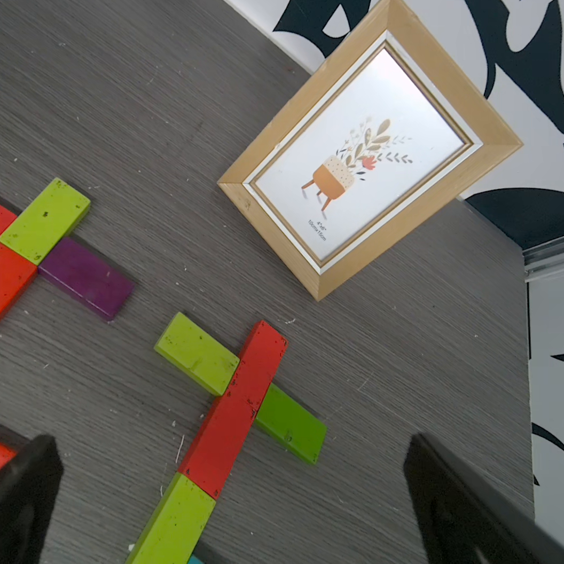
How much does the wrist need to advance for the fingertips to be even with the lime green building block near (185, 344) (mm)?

143 millimetres ahead.

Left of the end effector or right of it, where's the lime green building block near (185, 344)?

It's left for the lime green building block near (185, 344).

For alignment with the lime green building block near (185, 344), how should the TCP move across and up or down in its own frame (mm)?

To center the lime green building block near (185, 344) on the tool axis, the gripper moves 41 millimetres to the left and 90 millimetres down.

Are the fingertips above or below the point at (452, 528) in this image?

The fingertips appear above the point at (452, 528) in the image.

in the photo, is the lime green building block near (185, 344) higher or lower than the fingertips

In the photo, the lime green building block near (185, 344) appears higher than the fingertips.

